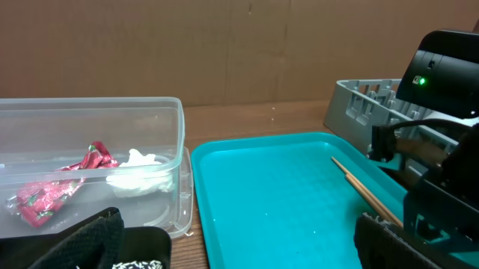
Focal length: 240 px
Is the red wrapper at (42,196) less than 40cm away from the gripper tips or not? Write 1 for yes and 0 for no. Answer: 1
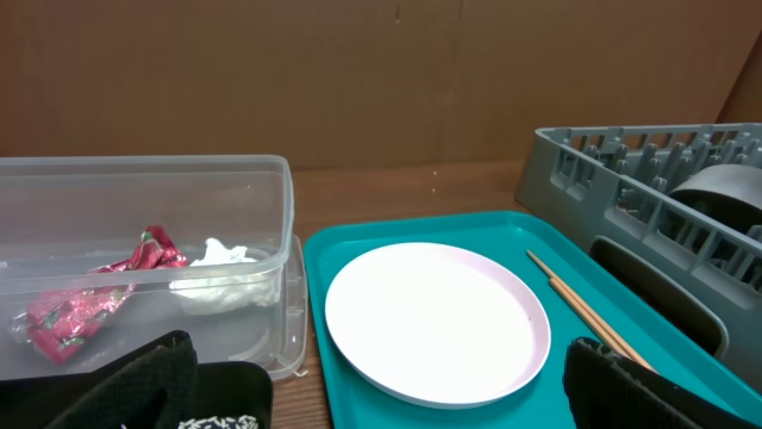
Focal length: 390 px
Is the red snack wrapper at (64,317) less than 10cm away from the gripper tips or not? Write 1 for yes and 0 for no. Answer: 0
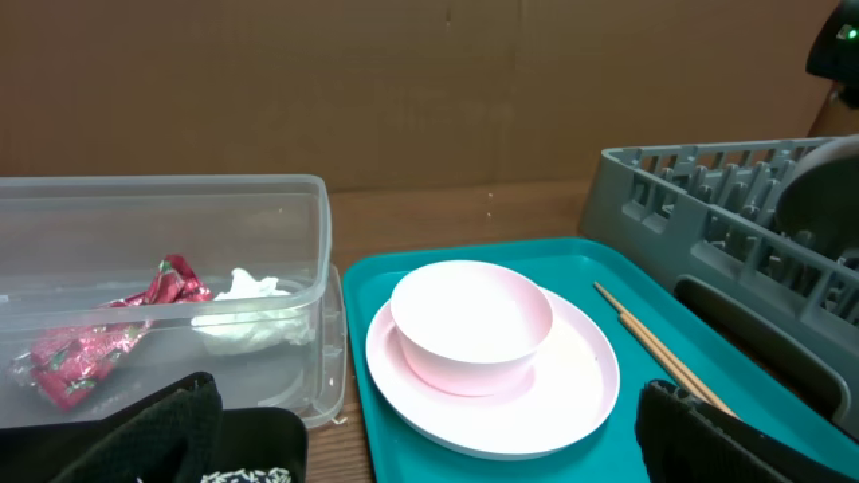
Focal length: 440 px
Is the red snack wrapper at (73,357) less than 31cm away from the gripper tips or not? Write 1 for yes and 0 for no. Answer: 1
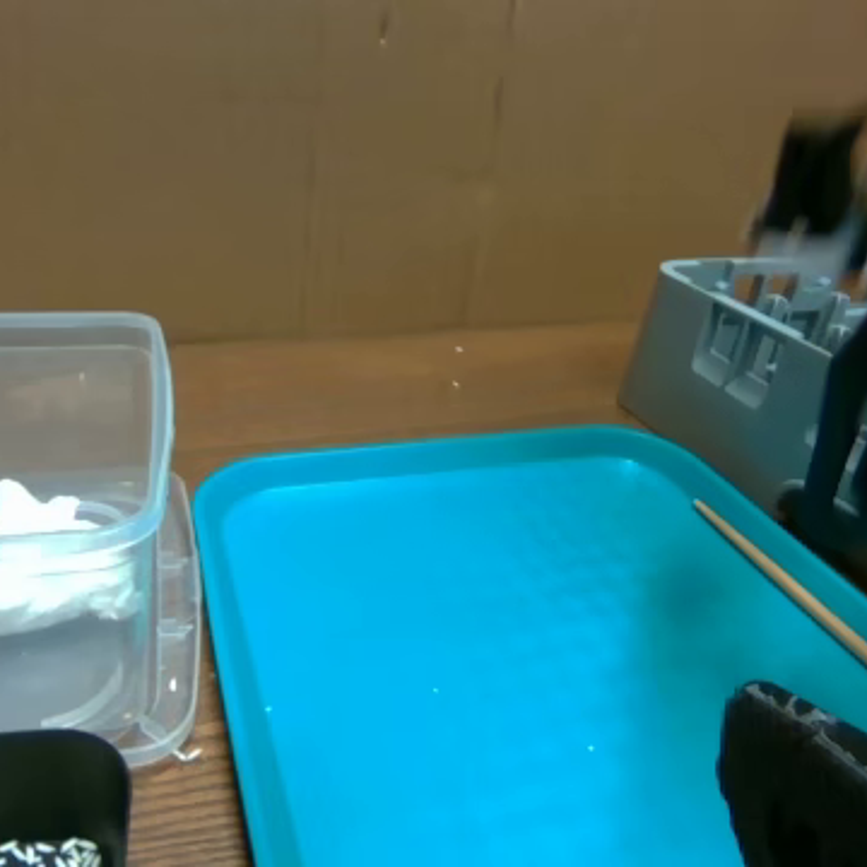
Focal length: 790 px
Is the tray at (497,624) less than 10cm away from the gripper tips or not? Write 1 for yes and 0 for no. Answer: 0
